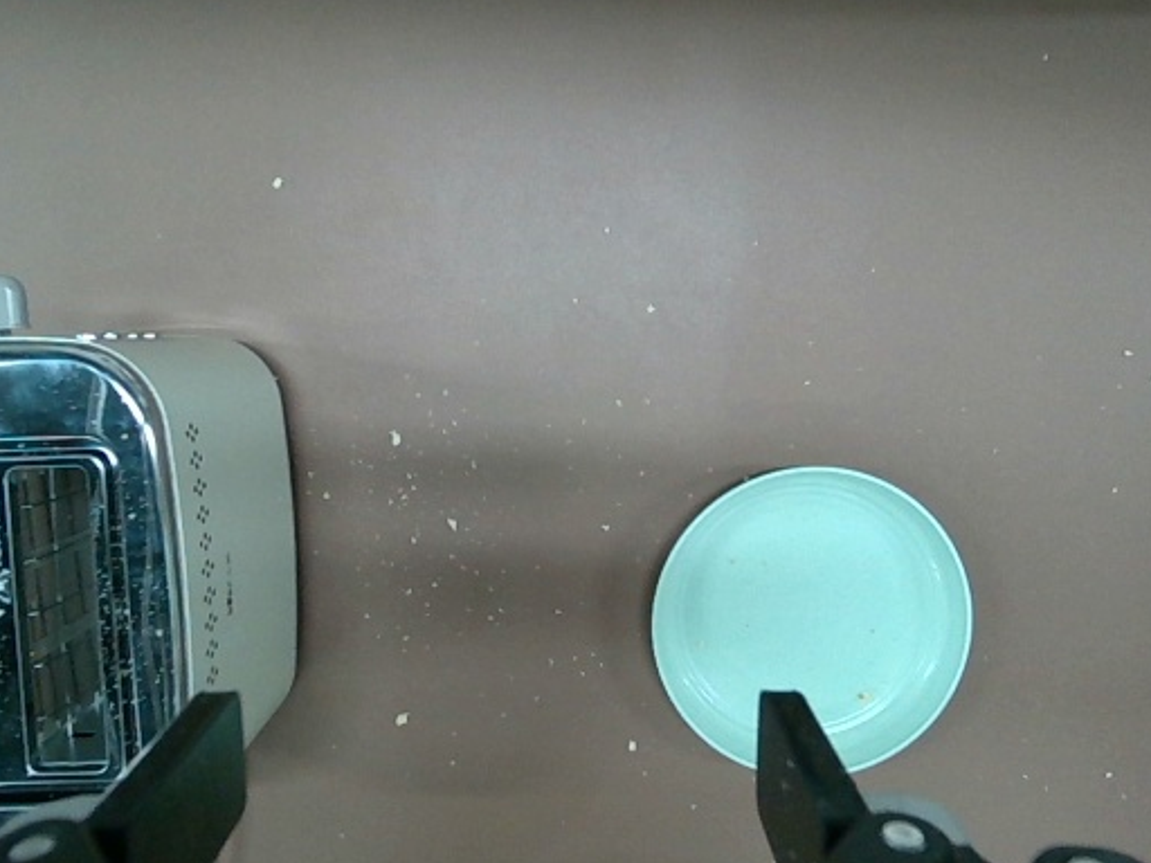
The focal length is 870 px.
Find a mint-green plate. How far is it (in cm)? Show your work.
Location: (812, 583)
Edges: (652, 610), (969, 624)
Size in pixels = sqrt((969 - 652)^2 + (624 - 610)^2) = 317 px
Real size ≈ 19.9 cm
Depth = focal length * real size / size in pixels = 870 * 19.9 / 317 = 54.6 cm
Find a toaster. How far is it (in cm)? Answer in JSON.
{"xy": [64, 527], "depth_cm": 40.5}
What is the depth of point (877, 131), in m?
0.541
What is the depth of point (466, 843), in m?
0.575
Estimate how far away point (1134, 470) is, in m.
0.552
